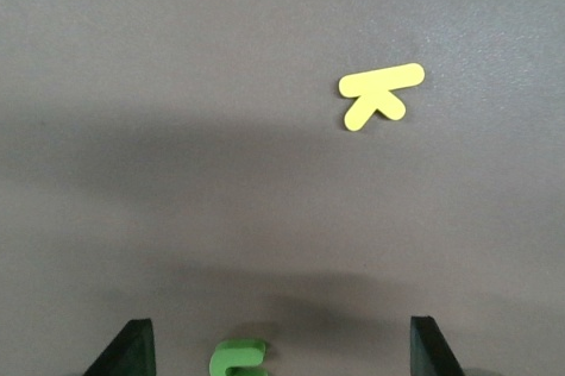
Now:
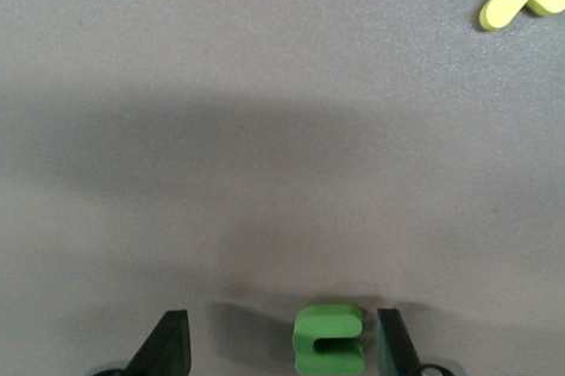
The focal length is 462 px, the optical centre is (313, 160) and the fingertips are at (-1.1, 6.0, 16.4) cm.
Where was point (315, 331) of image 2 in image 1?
[228, 360]
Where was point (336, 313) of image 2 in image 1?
[244, 346]
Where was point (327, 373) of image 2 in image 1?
out of view
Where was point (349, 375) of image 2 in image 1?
out of view
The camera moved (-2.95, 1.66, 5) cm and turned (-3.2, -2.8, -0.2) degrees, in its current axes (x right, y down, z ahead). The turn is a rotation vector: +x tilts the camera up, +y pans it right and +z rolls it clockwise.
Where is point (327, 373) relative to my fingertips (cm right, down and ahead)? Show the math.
Same point in image 1: out of view, so can't triangulate
Depth by eye ≈ 15.6 cm
Right of the camera = (x - centre x) × depth / focal length = (327 - 313) × 15.6 / 462 = 0.5 cm
Down from the camera = (y - centre y) × depth / focal length = (373 - 160) × 15.6 / 462 = 7.2 cm
From the fingertips = (right, down, depth) - fingertips = (0.5, 7.2, 15.6) - (-1.1, 6.0, 16.4) = (1.6, 1.2, -0.8) cm
Between the fingers? maybe
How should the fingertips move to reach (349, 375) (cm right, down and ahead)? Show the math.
Same point in image 1: out of view, so can't triangulate
Depth by eye ≈ 15.6 cm
Right of the camera = (x - centre x) × depth / focal length = (349 - 313) × 15.6 / 462 = 1.2 cm
Down from the camera = (y - centre y) × depth / focal length = (375 - 160) × 15.6 / 462 = 7.3 cm
From the fingertips = (right, down, depth) - fingertips = (1.2, 7.3, 15.6) - (-1.1, 6.0, 16.4) = (2.3, 1.3, -0.8) cm
Between the fingers? maybe
